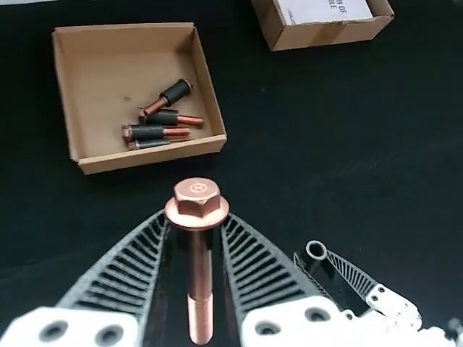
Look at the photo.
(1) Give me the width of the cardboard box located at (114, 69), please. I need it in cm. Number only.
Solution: 17.2
